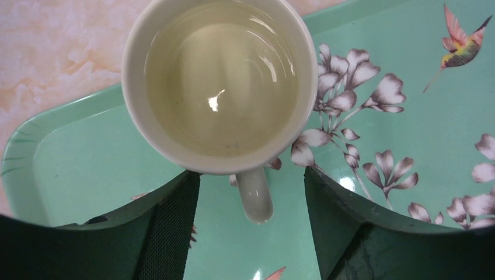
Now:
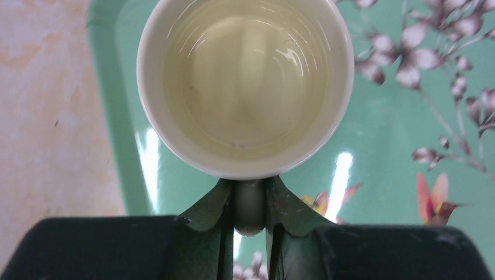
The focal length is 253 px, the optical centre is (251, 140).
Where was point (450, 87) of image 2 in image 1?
[345, 158]
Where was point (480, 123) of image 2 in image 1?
[382, 186]
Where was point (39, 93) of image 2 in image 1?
out of view
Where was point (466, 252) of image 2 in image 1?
on the gripper
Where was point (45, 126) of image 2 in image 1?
out of view
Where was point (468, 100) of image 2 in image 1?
[364, 166]
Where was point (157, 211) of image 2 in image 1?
out of view
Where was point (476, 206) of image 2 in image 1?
hidden
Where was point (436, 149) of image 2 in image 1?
hidden
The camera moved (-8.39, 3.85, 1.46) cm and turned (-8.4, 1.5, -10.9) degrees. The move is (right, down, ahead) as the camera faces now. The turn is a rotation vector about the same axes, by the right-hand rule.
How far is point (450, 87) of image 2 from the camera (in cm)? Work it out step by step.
Same point in image 1: (345, 158)
Lens distortion: small
Without the rotation = (345, 158) rotated by (8.4, -1.5, 10.9) degrees = (336, 138)
Shift in x = 336 − 450 = -114 px
Pixels from centre = 336 − 251 = 85 px
Depth = (focal length × move right − pixels from centre × move ahead) ÷ shift = (253 × (-8.39) − 85 × 1.46) ÷ (-114) = (-2122.67 − 124.1) ÷ (-114) = -2246.77 ÷ (-114) = 19.7 cm
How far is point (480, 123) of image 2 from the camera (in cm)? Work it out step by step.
Same point in image 1: (382, 186)
Lens distortion: small
Without the rotation = (382, 186) rotated by (8.4, -1.5, 10.9) degrees = (364, 171)
Shift in x = 364 − 480 = -116 px
Pixels from centre = 364 − 251 = 113 px
Depth = (focal length × move right − pixels from centre × move ahead) ÷ shift = (253 × (-8.39) − 113 × 1.46) ÷ (-116) = (-2122.67 − 164.98) ÷ (-116) = -2287.65 ÷ (-116) = 19.7 cm
